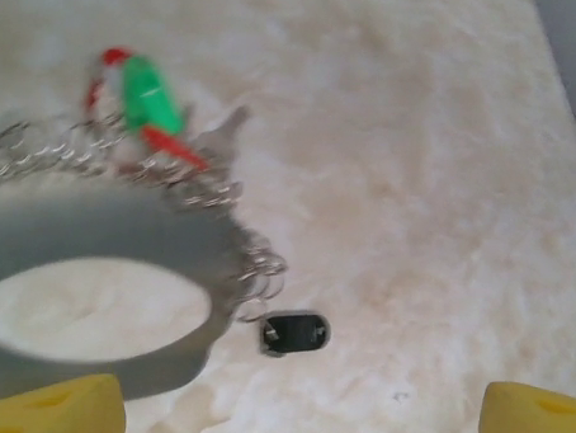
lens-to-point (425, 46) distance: 462 millimetres.
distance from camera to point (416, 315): 378 millimetres.
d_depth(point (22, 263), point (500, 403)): 147 millimetres.
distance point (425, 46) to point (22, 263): 385 millimetres.
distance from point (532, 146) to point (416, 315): 282 millimetres.
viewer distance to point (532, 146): 543 millimetres.
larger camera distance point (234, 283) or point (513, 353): Point (513, 353).
